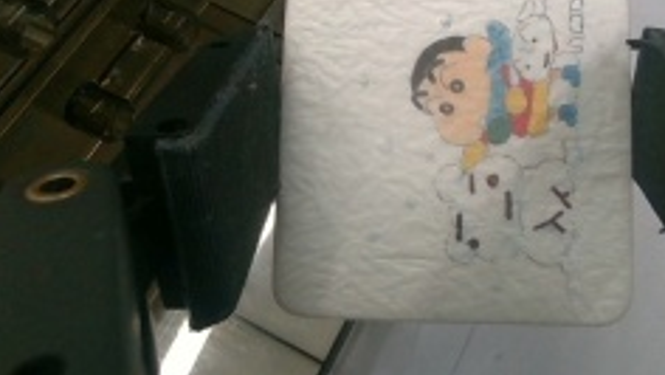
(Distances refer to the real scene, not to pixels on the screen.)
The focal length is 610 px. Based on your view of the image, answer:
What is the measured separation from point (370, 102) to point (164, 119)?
30mm

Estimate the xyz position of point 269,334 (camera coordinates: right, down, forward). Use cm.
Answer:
(-1.6, 3.8, 16.9)

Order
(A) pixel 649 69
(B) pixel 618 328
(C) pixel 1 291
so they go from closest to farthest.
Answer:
(C) pixel 1 291 → (A) pixel 649 69 → (B) pixel 618 328

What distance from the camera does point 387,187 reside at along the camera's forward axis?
9.0cm

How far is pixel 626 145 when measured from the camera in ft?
0.280

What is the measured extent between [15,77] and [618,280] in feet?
0.364

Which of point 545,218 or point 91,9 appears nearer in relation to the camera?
point 545,218

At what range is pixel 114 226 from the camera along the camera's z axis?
0.066 metres

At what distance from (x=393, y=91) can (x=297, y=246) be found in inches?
1.06

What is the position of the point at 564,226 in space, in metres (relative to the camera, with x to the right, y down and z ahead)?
(0.034, 0.006, 0.086)

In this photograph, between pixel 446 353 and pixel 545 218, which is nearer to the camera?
pixel 545 218

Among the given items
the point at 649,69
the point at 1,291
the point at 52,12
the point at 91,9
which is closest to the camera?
the point at 1,291

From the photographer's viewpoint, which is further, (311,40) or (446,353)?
(446,353)

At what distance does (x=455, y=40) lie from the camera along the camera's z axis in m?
0.087

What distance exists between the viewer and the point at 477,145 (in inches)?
3.42

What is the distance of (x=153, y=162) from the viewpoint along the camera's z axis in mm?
70

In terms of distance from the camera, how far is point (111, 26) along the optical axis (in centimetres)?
13.6

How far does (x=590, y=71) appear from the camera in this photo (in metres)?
0.085

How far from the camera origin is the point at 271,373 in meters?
0.165

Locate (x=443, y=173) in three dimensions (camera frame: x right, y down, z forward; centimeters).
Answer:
(1.6, -0.2, 8.8)

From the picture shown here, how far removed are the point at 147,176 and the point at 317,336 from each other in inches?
4.11

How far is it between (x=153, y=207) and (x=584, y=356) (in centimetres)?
12.9

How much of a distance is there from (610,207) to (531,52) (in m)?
0.026
